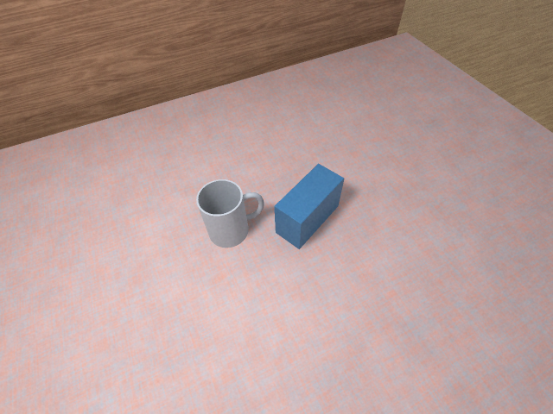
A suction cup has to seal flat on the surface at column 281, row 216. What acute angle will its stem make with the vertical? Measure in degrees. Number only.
89
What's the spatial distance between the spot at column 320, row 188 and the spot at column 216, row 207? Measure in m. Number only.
0.203
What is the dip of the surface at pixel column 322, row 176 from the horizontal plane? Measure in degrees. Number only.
0
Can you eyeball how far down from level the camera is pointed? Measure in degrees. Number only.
54
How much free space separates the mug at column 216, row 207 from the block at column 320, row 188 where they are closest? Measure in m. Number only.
0.034
